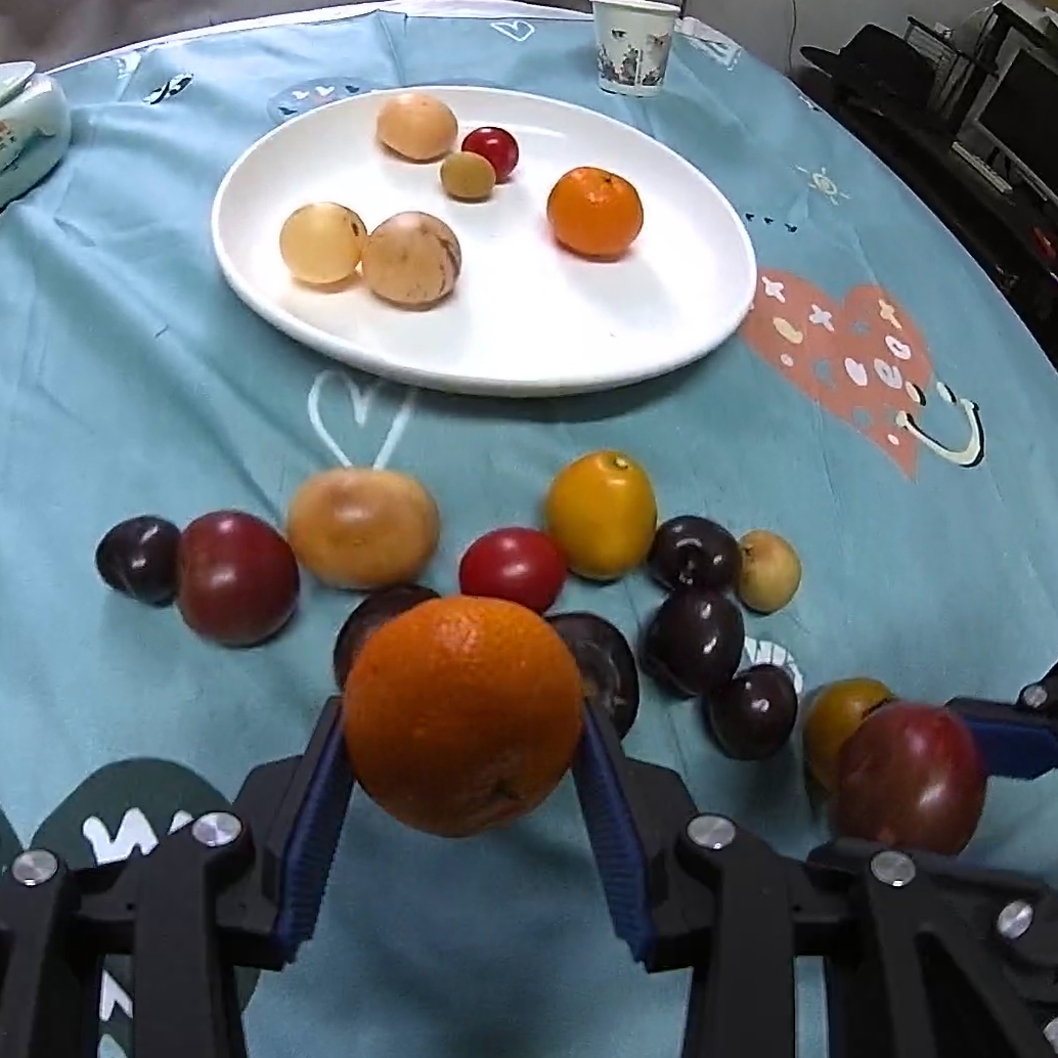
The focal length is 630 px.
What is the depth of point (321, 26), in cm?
41.6
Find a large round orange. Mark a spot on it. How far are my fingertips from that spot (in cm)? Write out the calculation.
Where the fingertips would meet: at (460, 714), depth ≈ 13.1 cm
Large round orange: at (464, 714), depth ≈ 9.3 cm
Ahead = object depth - fingertip depth = 9.3 - 13.1 = -3.8 cm
Right of the fingertips ≈ 0.1 cm
Down from the fingertips ≈ -1.0 cm
Distance = sqrt(ahead^2 + right^2 + down^2) = sqrt((-3.8)^2 + 0.1^2 + (-1.0)^2) = 3.9 cm
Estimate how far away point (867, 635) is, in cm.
20.8
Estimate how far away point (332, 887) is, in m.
0.156
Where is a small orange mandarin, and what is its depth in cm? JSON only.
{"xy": [593, 210], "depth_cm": 24.9}
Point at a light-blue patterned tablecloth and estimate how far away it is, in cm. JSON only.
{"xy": [51, 435], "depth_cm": 21.3}
